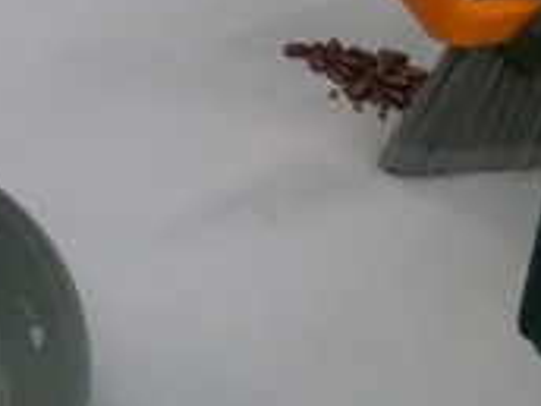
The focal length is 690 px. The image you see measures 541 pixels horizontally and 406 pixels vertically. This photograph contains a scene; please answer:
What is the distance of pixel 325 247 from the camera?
278mm

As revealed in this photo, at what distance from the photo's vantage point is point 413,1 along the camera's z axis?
296 millimetres

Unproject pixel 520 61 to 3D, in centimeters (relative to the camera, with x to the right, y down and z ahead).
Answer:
(10.3, -6.1, 32.0)

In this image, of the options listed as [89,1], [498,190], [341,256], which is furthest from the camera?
[89,1]

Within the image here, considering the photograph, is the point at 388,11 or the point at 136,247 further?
the point at 388,11

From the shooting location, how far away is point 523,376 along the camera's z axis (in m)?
0.26

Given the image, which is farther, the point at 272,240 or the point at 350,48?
the point at 350,48

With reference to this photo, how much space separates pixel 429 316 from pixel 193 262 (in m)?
0.09

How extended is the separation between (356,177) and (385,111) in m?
0.06

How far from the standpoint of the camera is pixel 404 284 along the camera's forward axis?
0.27m

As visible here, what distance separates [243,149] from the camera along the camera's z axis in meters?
0.31

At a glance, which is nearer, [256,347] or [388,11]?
[256,347]

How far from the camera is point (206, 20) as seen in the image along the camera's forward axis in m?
0.40

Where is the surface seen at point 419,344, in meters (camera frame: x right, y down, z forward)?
(0.049, 0.049, 0.254)

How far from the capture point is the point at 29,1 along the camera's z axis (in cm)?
36.8

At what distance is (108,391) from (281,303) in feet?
0.24

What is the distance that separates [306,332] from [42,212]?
0.10 meters

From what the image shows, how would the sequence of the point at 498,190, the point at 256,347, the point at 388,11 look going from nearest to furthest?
the point at 256,347 < the point at 498,190 < the point at 388,11

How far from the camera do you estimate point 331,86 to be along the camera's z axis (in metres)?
0.38

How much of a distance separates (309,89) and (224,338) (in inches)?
6.97

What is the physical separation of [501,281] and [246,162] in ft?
0.36

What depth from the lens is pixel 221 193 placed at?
0.29 m

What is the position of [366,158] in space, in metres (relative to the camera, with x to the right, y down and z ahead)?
(0.042, -0.021, 0.333)
